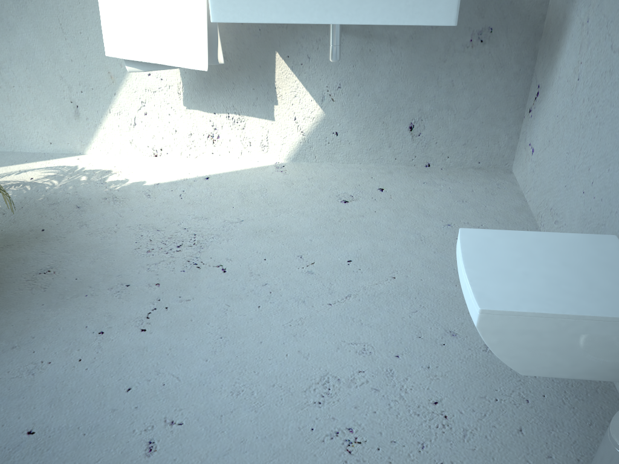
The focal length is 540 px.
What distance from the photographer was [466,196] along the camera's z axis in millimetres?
2175

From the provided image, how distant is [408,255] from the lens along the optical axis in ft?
6.03

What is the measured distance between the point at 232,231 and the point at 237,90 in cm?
69

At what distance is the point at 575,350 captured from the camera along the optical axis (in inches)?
41.4

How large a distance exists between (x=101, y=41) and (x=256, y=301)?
137cm

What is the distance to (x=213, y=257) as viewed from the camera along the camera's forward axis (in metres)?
1.84

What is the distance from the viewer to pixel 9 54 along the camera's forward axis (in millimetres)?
2310

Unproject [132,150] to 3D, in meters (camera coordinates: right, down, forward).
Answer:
(-0.83, -0.38, 2.51)

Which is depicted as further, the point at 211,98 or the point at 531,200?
the point at 211,98

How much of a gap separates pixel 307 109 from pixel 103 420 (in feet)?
4.93

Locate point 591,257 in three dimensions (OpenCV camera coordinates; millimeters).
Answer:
(603, 54, 1146)

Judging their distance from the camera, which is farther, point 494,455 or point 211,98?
point 211,98

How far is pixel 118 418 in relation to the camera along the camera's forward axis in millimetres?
1287

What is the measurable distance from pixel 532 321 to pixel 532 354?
98 millimetres

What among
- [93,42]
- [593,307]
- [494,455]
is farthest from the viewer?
[93,42]

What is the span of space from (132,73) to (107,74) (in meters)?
0.11

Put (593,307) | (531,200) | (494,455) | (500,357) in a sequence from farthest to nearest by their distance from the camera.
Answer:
(531,200)
(494,455)
(500,357)
(593,307)

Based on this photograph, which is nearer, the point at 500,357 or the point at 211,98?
the point at 500,357

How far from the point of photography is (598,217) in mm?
1502

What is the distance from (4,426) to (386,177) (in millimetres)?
1640

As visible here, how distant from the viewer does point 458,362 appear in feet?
4.69

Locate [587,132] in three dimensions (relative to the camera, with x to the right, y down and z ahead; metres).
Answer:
(0.83, -0.30, 1.60)

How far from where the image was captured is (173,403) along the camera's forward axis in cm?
133
